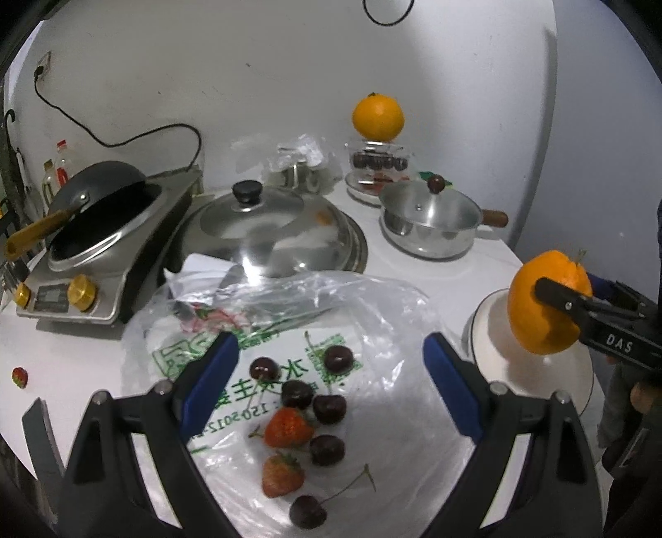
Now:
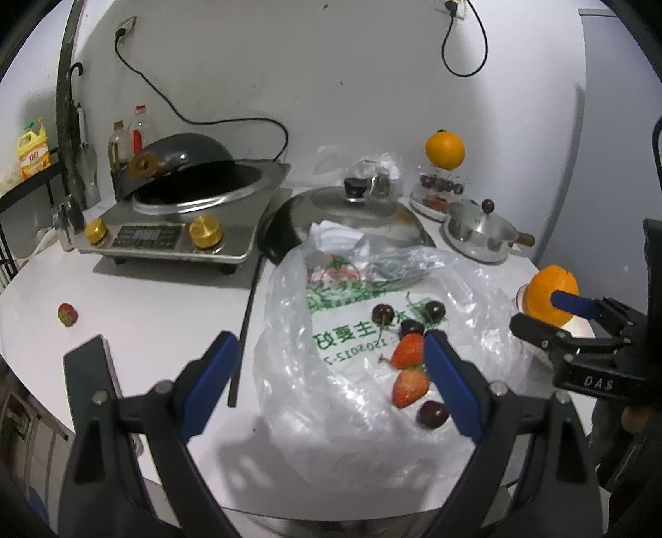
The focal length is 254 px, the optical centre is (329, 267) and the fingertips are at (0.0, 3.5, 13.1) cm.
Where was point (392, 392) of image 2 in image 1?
[262, 480]
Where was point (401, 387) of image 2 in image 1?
[265, 481]
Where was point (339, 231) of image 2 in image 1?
[201, 273]
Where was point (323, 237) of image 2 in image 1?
[184, 282]
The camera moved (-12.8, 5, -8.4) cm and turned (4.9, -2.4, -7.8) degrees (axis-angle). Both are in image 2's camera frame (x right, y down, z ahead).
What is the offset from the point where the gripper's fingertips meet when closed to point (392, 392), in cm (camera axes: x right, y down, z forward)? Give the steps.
Same point in image 1: (262, 480)
Lens distortion: too large to triangulate
Depth ≈ 21.1 cm
Right of the camera ≈ 5.9 cm
Down from the camera ≈ 11.6 cm
Offset = (right, down, depth) - fingertips = (5.9, 11.6, 21.1) - (0.0, 3.5, 13.1) = (5.9, 8.1, 8.0) cm
Is that point where the fingertips would close? no
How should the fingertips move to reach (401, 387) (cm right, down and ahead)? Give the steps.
Same point in image 1: (265, 481)
Lens distortion: too large to triangulate
Depth ≈ 20.3 cm
Right of the camera ≈ 6.4 cm
Down from the camera ≈ 10.8 cm
Offset = (right, down, depth) - fingertips = (6.4, 10.8, 20.3) - (0.0, 3.5, 13.1) = (6.4, 7.3, 7.2) cm
Is that point where the fingertips would close? no
